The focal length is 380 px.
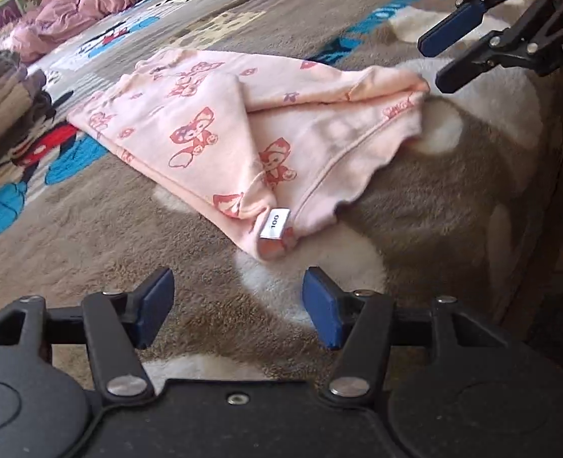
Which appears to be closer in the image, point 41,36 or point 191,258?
point 191,258

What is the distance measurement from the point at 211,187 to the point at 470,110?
0.17m

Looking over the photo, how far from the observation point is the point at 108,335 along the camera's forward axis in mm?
74

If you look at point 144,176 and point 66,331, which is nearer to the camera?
point 66,331

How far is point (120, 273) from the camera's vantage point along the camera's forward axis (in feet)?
0.60

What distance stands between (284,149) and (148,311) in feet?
0.47

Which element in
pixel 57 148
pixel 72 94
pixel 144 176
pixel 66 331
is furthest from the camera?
pixel 72 94

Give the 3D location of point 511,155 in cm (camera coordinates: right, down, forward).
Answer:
(13.6, -3.8, 18.7)

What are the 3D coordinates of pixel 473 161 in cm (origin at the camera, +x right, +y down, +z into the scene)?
(10.6, -3.4, 18.5)

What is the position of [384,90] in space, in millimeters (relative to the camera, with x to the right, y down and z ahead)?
(67, -86, 222)

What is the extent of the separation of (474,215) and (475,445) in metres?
0.14

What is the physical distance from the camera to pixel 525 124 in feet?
0.66

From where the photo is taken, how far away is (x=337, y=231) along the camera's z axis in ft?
0.57

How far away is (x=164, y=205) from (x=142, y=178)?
43mm

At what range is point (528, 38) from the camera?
15.2cm

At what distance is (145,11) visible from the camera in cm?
84.3

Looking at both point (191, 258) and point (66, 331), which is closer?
point (66, 331)

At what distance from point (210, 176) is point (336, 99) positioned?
97mm

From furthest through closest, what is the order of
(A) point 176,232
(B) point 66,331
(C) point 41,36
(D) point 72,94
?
(C) point 41,36
(D) point 72,94
(A) point 176,232
(B) point 66,331

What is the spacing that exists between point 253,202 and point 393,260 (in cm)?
7.4

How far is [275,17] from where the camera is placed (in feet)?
1.37

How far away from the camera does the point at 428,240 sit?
0.16m

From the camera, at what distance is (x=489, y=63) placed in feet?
0.59
